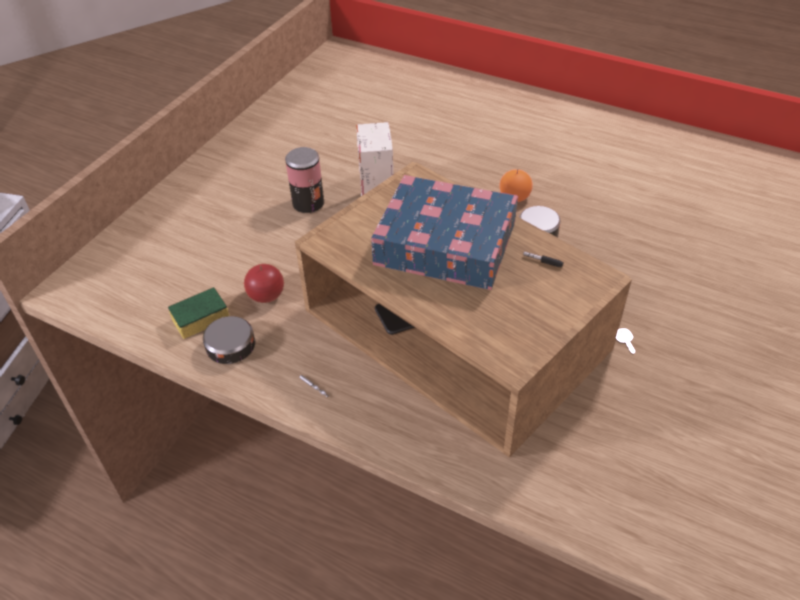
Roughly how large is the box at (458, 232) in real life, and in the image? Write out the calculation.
Real size ≈ 20.0 cm
Opposite edges: (382, 216), (507, 243)
Apparent size = √((507 − 382)² + (243 − 216)²) = 128 px
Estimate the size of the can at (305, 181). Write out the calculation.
Real size ≈ 13.1 cm
Opposite edges: (300, 147), (310, 212)
Apparent size = √((310 − 300)² + (212 − 147)²) = 66 px
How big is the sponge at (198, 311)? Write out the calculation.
Real size ≈ 9.0 cm
Opposite edges: (174, 323), (223, 301)
Apparent size = √((223 − 174)² + (323 − 301)²) = 54 px
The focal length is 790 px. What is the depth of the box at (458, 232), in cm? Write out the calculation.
Distance = focal length × real size / apparent size = 790 × 20.0 / 128 = 123.4 cm
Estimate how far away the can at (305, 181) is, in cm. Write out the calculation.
Distance = focal length × real size / apparent size = 790 × 13.1 / 66 = 156.8 cm
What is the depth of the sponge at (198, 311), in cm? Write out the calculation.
Distance = focal length × real size / apparent size = 790 × 9.0 / 54 = 131.7 cm
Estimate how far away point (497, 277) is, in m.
1.230
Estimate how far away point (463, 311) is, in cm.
118.2
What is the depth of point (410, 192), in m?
1.286
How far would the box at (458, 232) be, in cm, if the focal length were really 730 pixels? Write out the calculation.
Distance = focal length × real size / apparent size = 730 × 20.0 / 128 = 114.1 cm
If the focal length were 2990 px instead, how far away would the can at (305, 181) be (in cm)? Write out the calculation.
Distance = focal length × real size / apparent size = 2990 × 13.1 / 66 = 593.5 cm
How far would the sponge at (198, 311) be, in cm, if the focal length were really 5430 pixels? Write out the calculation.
Distance = focal length × real size / apparent size = 5430 × 9.0 / 54 = 905.0 cm
